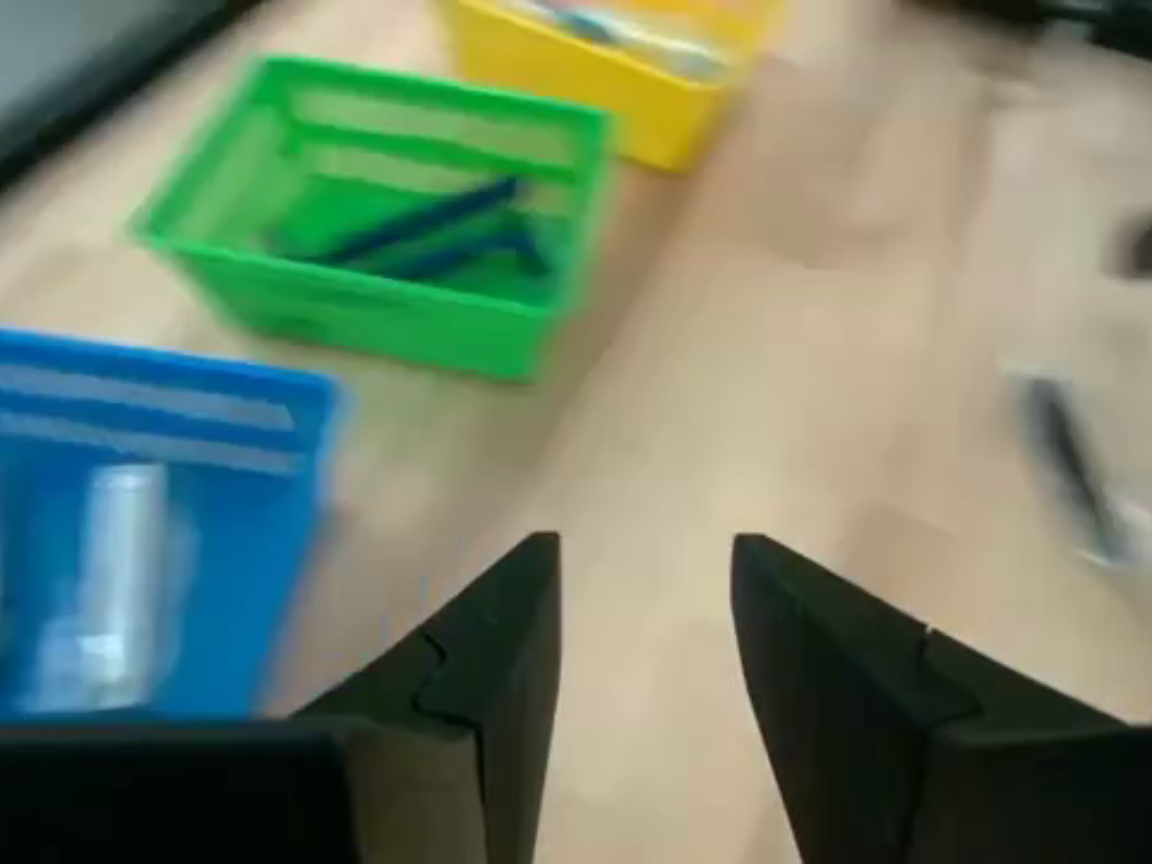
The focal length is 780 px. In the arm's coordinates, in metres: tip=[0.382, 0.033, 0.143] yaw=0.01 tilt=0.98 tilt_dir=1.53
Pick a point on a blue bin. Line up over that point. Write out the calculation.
Blue bin: pixel (63, 406)
Spot straight below the gripper: (576, 799)
Offset right in the picture ~ -0.172 m
Offset up in the picture ~ 0.108 m
Picture right, in the arm's axes = (cos(yaw), sin(yaw)) = (cos(0.01), sin(0.01)) = (1.000, 0.010)
Picture up, in the arm's axes = (-sin(yaw), cos(yaw)) = (-0.010, 1.000)
Move = offset right * picture right + offset up * picture up = -0.172 * (1.000, 0.010) + 0.108 * (-0.010, 1.000) = (-0.173, 0.106) m
Target = tip + move = (0.382, 0.033) + (-0.173, 0.106) = (0.209, 0.139) m
Length of the move = sqrt((-0.173)**2 + 0.106**2) = 0.203 m
Lined up before moving (within 0.02 m)? 0.203 >= 0.02, so no
